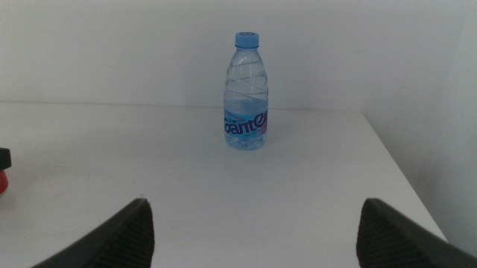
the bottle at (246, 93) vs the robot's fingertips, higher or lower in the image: Higher.
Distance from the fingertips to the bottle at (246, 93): 369 mm.
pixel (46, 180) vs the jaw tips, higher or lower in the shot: Higher.
